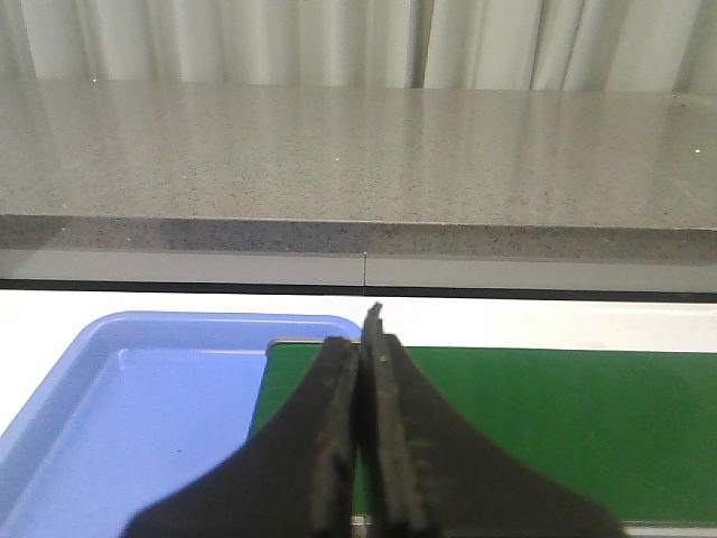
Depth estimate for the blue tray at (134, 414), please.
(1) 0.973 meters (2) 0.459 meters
2
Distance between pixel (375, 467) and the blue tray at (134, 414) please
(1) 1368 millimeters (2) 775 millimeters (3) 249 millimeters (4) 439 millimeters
4
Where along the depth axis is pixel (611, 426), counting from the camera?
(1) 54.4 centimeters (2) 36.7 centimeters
2
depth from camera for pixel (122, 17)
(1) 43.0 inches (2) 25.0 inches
1
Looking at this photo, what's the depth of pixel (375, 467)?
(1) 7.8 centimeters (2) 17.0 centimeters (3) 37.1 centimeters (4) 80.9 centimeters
1
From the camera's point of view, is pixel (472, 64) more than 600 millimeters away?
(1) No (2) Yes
2
